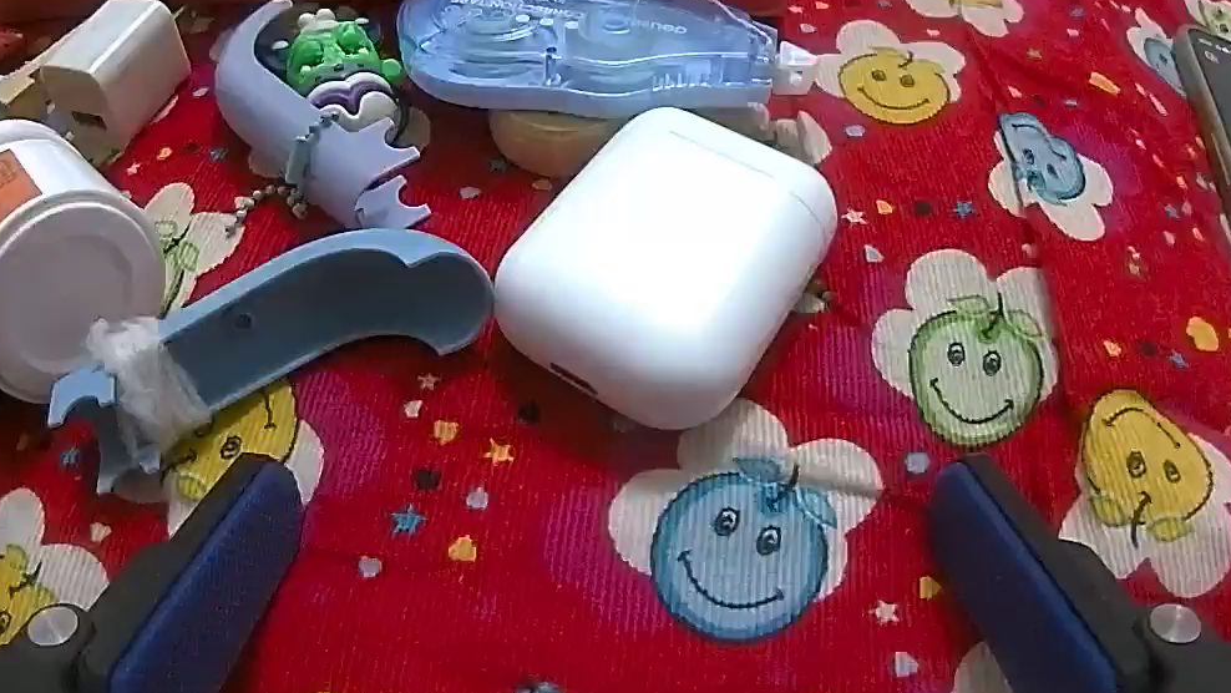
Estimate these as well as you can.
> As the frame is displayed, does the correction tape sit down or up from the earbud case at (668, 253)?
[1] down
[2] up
2
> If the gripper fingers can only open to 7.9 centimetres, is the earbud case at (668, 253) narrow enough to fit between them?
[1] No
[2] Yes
2
